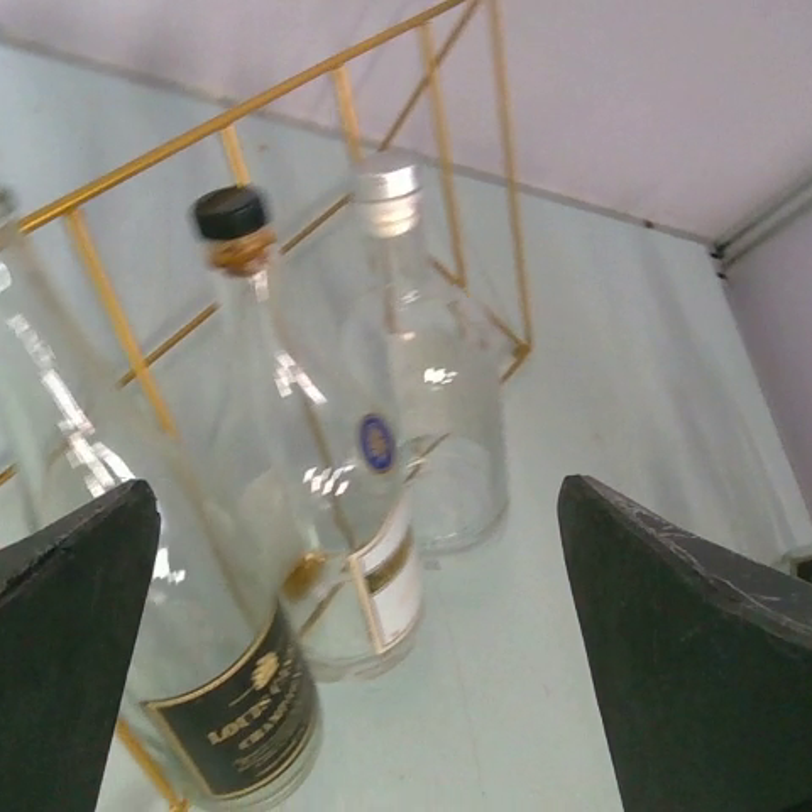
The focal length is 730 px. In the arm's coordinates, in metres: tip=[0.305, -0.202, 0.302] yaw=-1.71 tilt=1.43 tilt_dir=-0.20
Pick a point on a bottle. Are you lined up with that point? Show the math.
Bottle: pixel (307, 444)
Going straight down, the gripper lands at: (175, 648)
Offset right in the image ~ 0.039 m
Offset up in the image ~ 0.083 m
Image right, in the arm's axes = (cos(yaw), sin(yaw)) = (cos(-1.71), sin(-1.71)) = (-0.139, -0.990)
Image up, in the arm's axes = (-sin(yaw), cos(yaw)) = (0.990, -0.139)
Move = offset right * image right + offset up * image up = 0.039 * (-0.139, -0.990) + 0.083 * (0.990, -0.139) = (0.077, -0.050) m
Goal = tip + move = (0.305, -0.202) + (0.077, -0.050) = (0.382, -0.252) m
Length of the move = sqrt(0.077**2 + (-0.050)**2) = 0.092 m
Lined up (within 0.02 m)? 0.092 >= 0.02, so no
